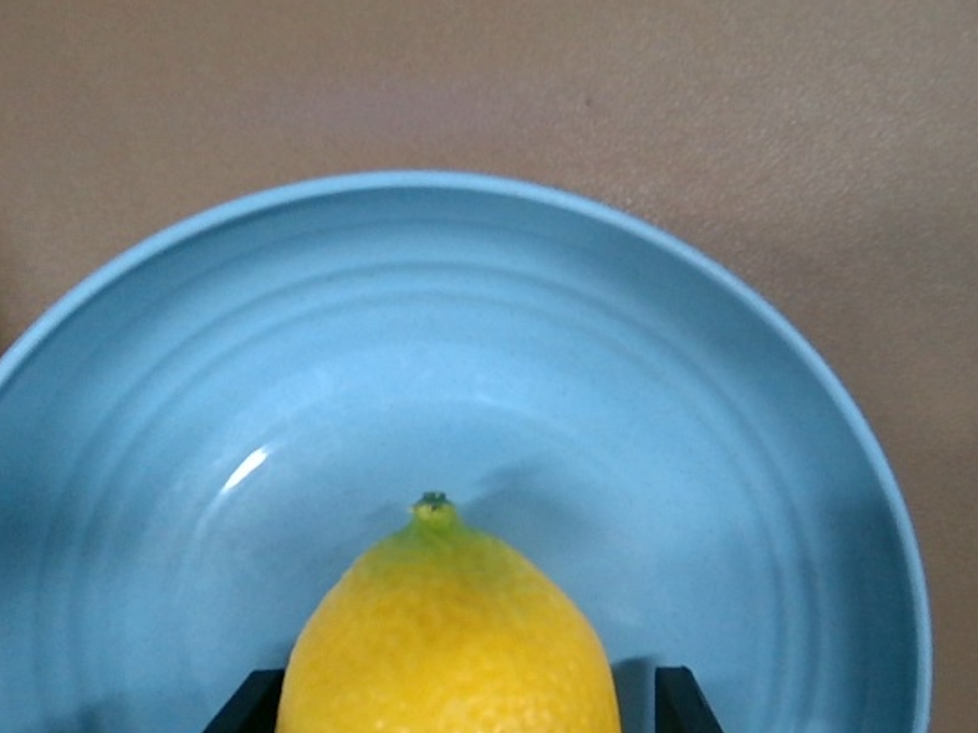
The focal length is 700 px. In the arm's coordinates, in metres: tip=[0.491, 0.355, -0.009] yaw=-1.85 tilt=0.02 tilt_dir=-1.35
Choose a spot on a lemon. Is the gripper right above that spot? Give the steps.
Lemon: pixel (448, 710)
Going straight down, the gripper lands at: (472, 683)
Error right in the image ≈ -0.001 m
Error up in the image ≈ 0.028 m, ignoring height (the point only appears below the landing spot because of the viewpoint)
Image right, in the arm's axes = (cos(yaw), sin(yaw)) = (cos(-1.85), sin(-1.85)) = (-0.276, -0.961)
Image up, in the arm's axes = (-sin(yaw), cos(yaw)) = (0.961, -0.276)
Move = error right * image right + error up * image up = -0.001 * (-0.276, -0.961) + 0.028 * (0.961, -0.276) = (0.027, -0.007) m
New position = tip + move = (0.491, 0.355) + (0.027, -0.007) = (0.518, 0.348) m
Length of the move = sqrt(0.027^2 + (-0.007)^2) = 0.028 m
Lined up (within 0.02 m)? 0.028 >= 0.02, so no
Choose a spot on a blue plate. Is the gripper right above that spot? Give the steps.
Blue plate: pixel (320, 352)
Going straight down, the gripper lands at: (472, 683)
Error right in the image ≈ -0.029 m
Error up in the image ≈ 0.078 m
Image right, in the arm's axes = (cos(yaw), sin(yaw)) = (cos(-1.85), sin(-1.85)) = (-0.276, -0.961)
Image up, in the arm's axes = (-sin(yaw), cos(yaw)) = (0.961, -0.276)
Move = error right * image right + error up * image up = -0.029 * (-0.276, -0.961) + 0.078 * (0.961, -0.276) = (0.083, 0.006) m
New position = tip + move = (0.491, 0.355) + (0.083, 0.006) = (0.574, 0.361) m
Length of the move = sqrt(0.083^2 + 0.006^2) = 0.083 m
Lined up (within 0.02 m)? 0.083 >= 0.02, so no
